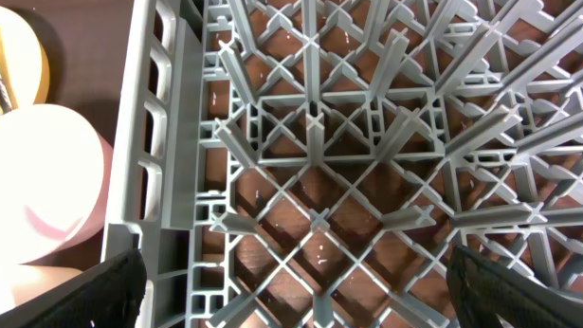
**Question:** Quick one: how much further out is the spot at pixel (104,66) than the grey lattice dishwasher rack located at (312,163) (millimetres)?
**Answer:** 59 mm.

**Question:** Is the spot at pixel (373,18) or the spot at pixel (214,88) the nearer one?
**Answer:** Looks like the spot at pixel (373,18).

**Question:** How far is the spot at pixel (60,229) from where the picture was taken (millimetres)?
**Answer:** 260 mm.

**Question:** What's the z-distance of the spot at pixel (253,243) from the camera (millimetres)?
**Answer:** That's 249 mm.

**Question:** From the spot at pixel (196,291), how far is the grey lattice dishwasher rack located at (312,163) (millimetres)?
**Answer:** ~128 mm

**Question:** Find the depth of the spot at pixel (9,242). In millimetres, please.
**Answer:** 239 mm.

